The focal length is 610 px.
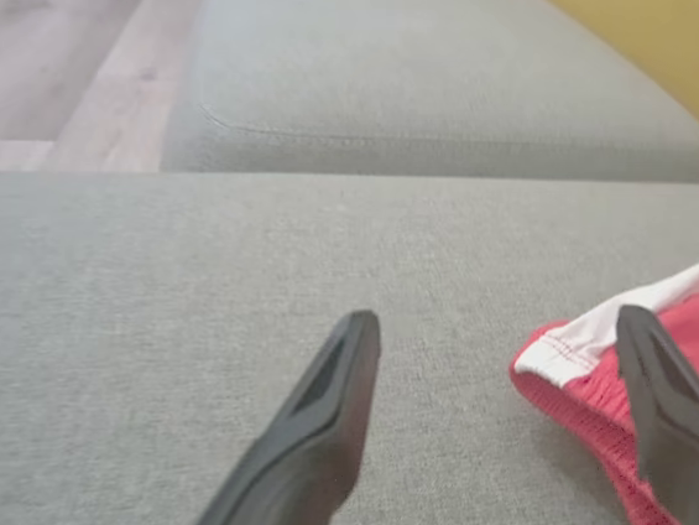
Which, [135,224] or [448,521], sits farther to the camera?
[135,224]

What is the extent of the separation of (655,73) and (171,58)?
3.860ft

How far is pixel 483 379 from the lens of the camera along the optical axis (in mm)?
232

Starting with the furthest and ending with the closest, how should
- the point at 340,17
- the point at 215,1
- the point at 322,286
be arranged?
the point at 215,1
the point at 340,17
the point at 322,286

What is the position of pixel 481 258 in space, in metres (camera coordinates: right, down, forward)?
(0.067, -0.002, 0.302)

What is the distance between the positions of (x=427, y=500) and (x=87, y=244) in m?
0.200

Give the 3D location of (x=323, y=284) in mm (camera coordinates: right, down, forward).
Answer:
(-11, 10, 281)

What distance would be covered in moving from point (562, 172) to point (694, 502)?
524 millimetres

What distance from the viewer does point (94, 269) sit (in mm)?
290

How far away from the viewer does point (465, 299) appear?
0.895 feet

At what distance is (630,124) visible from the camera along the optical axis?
579 millimetres

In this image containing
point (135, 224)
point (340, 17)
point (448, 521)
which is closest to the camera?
point (448, 521)

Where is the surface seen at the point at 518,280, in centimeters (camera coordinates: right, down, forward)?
(8.1, 0.9, 28.5)

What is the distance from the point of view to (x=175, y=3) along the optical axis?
6.477 ft

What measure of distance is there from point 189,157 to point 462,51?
29.2 centimetres

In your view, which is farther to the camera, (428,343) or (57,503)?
(428,343)

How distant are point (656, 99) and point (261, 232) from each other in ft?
1.789

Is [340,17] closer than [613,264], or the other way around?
[613,264]

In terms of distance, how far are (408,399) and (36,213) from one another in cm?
21.7

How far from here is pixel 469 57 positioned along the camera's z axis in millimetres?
623

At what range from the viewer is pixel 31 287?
27.7 centimetres

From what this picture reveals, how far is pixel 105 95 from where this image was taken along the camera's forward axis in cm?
137.4

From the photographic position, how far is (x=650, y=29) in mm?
779
